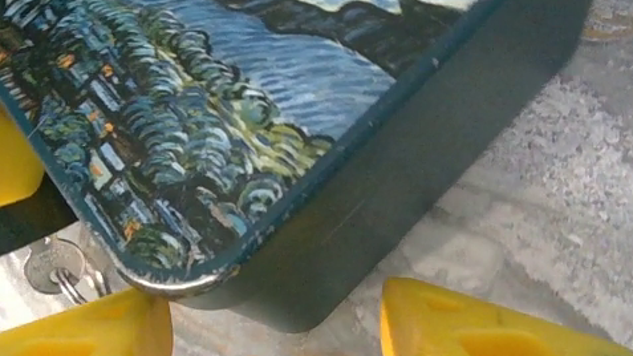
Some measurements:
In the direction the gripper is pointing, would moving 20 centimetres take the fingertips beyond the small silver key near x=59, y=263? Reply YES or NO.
YES
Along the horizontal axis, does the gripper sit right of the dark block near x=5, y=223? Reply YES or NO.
YES
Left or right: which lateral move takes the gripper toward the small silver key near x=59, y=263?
left
